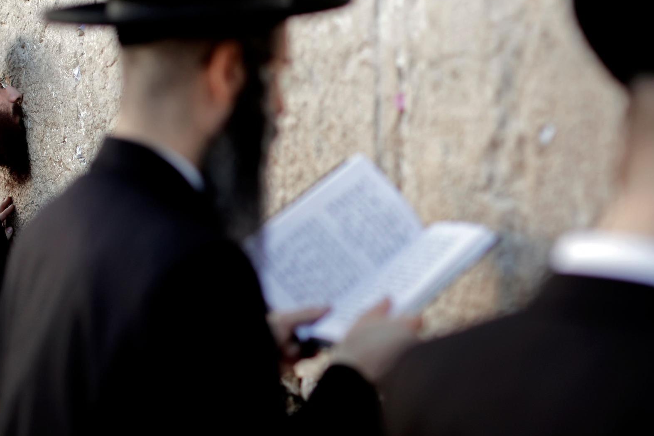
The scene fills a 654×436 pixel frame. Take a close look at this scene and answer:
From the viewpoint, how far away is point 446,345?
101cm

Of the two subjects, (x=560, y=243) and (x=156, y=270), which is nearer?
(x=156, y=270)

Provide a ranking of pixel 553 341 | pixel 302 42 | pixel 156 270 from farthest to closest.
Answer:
1. pixel 302 42
2. pixel 156 270
3. pixel 553 341

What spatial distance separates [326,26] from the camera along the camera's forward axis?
2019mm

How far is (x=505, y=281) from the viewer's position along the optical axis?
5.64ft

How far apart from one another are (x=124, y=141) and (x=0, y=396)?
1.54 feet

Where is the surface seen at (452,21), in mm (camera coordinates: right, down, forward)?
(243, -380, 1747)

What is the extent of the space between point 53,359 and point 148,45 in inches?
19.4

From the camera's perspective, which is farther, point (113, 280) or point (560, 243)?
point (560, 243)

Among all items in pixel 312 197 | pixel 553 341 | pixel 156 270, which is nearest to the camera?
pixel 553 341

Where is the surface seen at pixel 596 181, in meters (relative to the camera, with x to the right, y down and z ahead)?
(0.47, -0.06, 1.55)

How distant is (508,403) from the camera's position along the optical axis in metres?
0.91

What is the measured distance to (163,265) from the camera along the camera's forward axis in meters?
1.19

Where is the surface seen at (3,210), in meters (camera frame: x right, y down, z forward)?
(-1.35, -0.03, 3.74)

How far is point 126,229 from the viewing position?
1256 millimetres

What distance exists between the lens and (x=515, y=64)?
164cm

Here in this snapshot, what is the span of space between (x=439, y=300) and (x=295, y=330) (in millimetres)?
504

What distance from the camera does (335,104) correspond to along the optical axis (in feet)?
6.57

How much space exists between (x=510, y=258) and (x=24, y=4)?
250cm

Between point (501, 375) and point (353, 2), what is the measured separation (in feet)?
3.92

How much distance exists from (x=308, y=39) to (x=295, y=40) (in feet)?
0.14

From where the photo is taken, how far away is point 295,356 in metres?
1.45

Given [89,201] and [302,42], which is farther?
[302,42]
